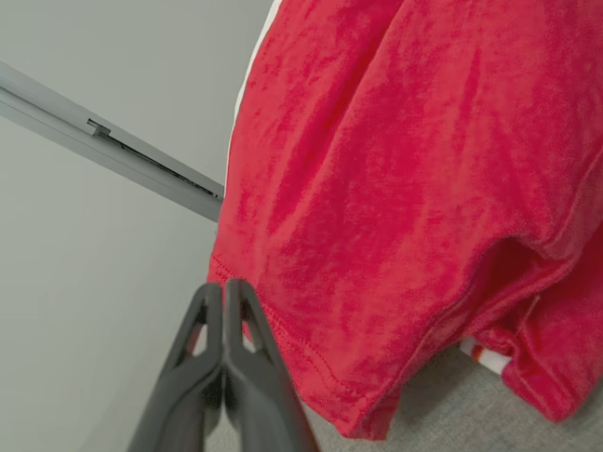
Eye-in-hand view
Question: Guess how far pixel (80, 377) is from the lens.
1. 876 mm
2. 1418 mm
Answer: 1

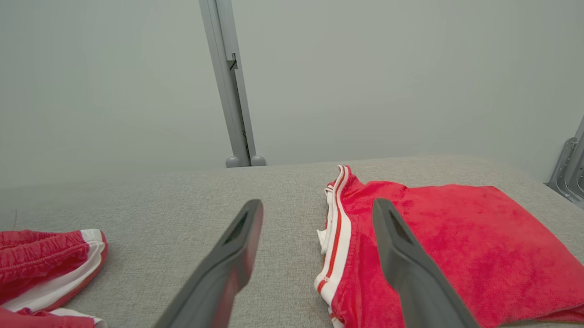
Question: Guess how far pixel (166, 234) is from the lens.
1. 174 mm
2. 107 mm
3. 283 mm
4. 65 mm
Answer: 3

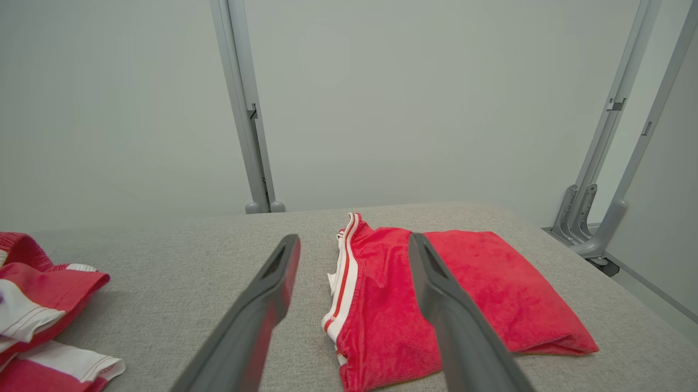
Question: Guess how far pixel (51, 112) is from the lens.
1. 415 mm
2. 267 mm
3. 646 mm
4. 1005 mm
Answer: 3

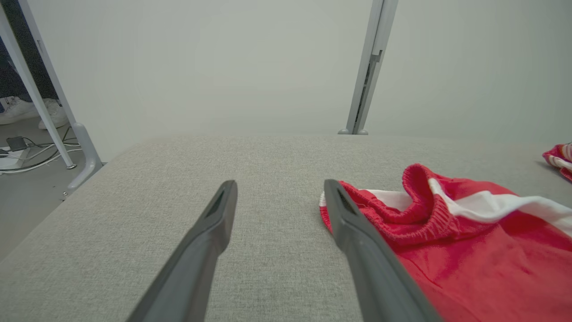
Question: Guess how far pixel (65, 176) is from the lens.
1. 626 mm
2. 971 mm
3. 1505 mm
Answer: 2

